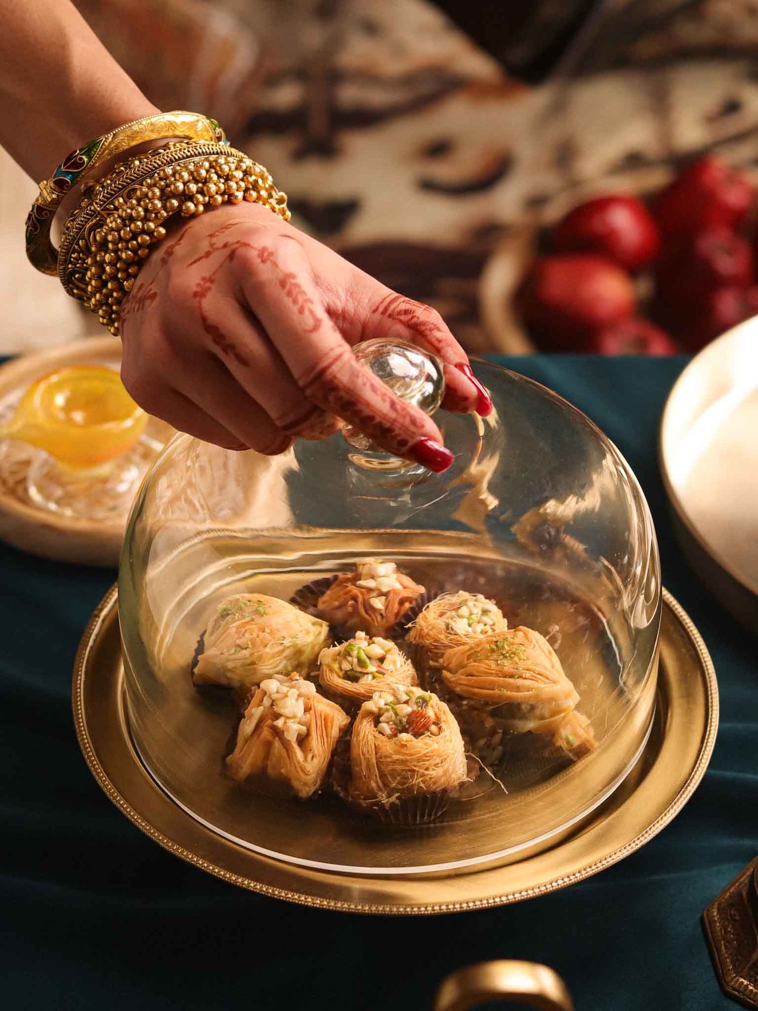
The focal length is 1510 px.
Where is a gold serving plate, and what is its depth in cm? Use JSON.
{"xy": [417, 891], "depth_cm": 48.4}
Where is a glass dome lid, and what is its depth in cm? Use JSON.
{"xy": [393, 632], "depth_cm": 52.5}
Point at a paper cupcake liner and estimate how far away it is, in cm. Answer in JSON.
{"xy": [393, 809], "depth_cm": 49.8}
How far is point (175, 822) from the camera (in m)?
0.51
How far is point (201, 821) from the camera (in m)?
0.51
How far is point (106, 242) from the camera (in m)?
0.52
